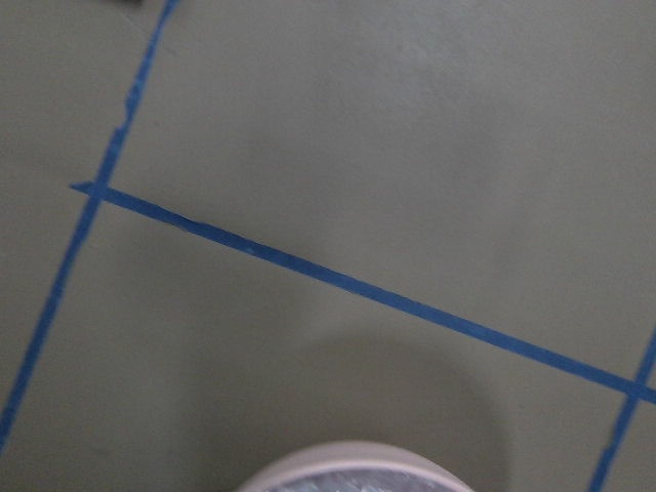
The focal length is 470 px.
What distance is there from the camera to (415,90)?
0.328 metres

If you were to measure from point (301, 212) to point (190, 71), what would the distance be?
12.4 cm

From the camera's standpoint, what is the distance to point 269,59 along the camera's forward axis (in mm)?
327

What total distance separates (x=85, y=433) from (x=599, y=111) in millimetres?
424

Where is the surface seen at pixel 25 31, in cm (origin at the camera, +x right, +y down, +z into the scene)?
(-20.9, -14.7, 32.4)

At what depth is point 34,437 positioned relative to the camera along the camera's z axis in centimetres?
33.1

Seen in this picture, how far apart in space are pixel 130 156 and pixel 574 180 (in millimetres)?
309

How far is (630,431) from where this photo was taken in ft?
1.101

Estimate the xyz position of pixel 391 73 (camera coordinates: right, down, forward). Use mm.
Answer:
(43, -118, 328)

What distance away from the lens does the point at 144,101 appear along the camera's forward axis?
1.069ft

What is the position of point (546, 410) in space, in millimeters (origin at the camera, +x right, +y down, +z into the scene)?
(154, 117, 334)

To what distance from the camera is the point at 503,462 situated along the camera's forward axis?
1.097 ft

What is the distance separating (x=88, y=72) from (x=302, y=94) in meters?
0.148

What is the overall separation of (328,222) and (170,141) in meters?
0.122

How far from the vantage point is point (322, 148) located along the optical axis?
12.95 inches

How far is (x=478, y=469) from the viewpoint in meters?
0.334

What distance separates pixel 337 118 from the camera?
1.077 feet

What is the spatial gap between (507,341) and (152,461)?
0.263 m
